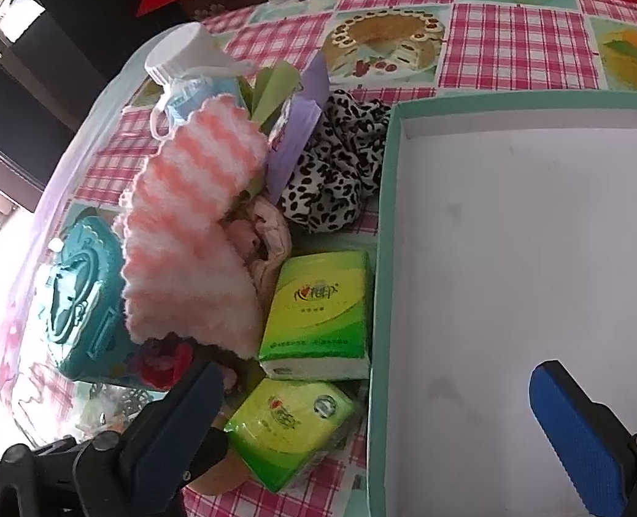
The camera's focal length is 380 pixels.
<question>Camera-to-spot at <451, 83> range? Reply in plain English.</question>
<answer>Roughly 23.9 centimetres.</answer>
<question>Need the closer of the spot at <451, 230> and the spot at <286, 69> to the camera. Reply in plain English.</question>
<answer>It looks like the spot at <451, 230> is nearer.</answer>
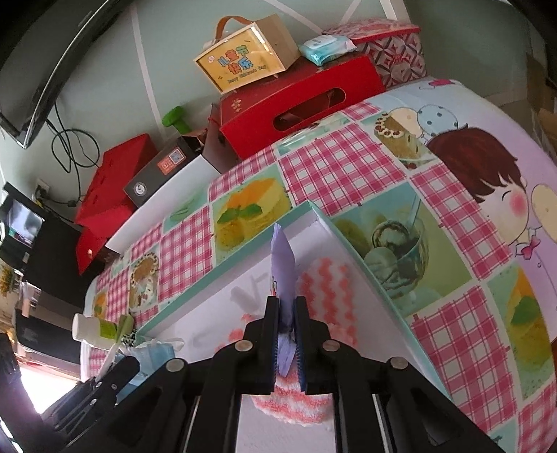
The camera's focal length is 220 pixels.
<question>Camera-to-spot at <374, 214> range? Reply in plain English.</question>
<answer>Roughly 19.6 centimetres.</answer>
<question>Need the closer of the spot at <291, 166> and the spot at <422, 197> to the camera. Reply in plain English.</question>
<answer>It looks like the spot at <422, 197> is nearer.</answer>
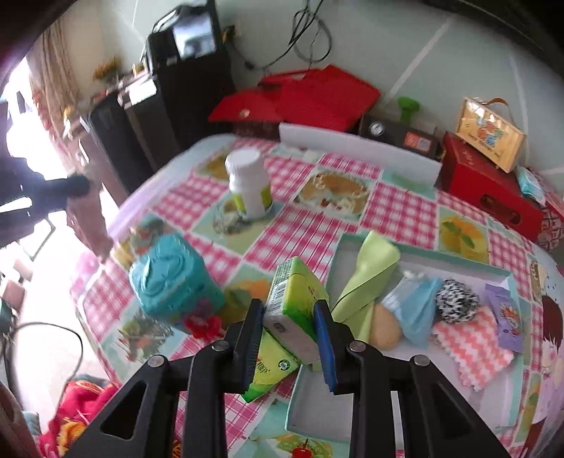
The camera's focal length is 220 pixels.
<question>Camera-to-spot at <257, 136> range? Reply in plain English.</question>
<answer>Roughly 70.4 centimetres.</answer>
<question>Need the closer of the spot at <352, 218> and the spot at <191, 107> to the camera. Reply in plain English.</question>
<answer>It looks like the spot at <352, 218> is nearer.</answer>
